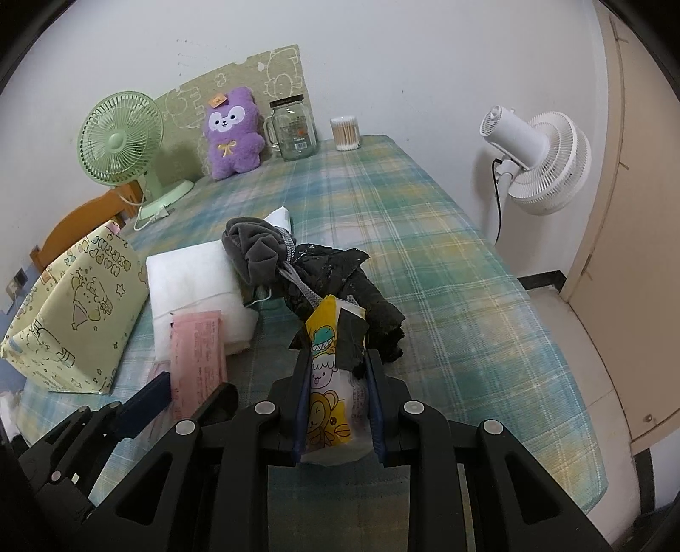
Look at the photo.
Say how far the yellow cartoon pouch at [327, 399] is from the spot at pixel [123, 188]. Round it. Spell it out.
=> eighty-six centimetres
How far do you reckon the spot at pixel [170, 115] is from the spot at pixel [351, 77]? Round it. Spell it out.
=> forty-eight centimetres
Determine whether the yellow cartoon pouch at [327, 399] or the spot at pixel [351, 77] is closer to the camera.
=> the yellow cartoon pouch at [327, 399]
In this image, which is closer: the spot at pixel [277, 230] or the spot at pixel [327, 125]?
=> the spot at pixel [277, 230]
What's the camera depth reading for the spot at pixel [292, 178]? Round it. Spell it out.
=> forty-one centimetres
Less than 86 centimetres from the camera: is that where the spot at pixel [170, 115] is? Return a boolean.
=> true
What's the camera's distance to the spot at pixel [123, 188]? Round it. Spell it out.
=> fifty-four centimetres
